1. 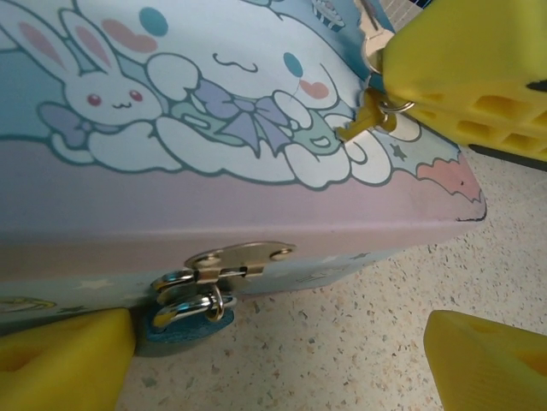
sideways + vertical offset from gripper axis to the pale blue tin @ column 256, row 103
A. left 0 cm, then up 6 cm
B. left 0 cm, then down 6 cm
A
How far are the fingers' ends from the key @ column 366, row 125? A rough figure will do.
6 cm
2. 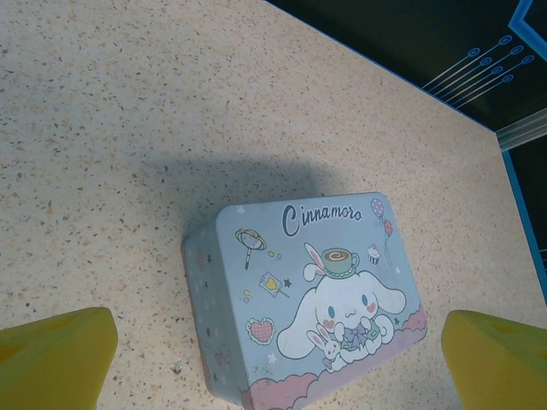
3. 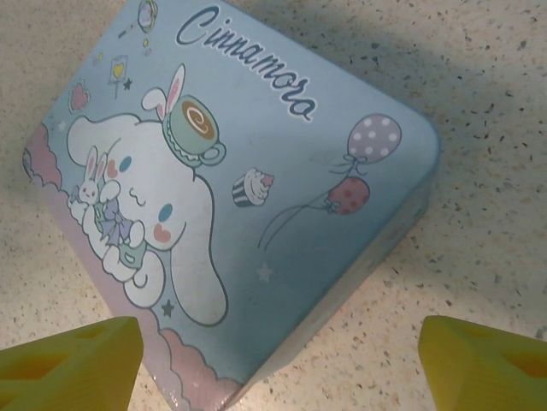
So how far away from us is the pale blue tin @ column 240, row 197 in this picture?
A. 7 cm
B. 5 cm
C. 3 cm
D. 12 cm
D
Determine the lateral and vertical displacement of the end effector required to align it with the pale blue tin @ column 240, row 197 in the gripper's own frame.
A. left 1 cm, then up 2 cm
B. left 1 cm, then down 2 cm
A
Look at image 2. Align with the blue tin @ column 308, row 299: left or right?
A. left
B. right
B
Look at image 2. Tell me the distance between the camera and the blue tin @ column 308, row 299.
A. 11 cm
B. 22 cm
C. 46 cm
B
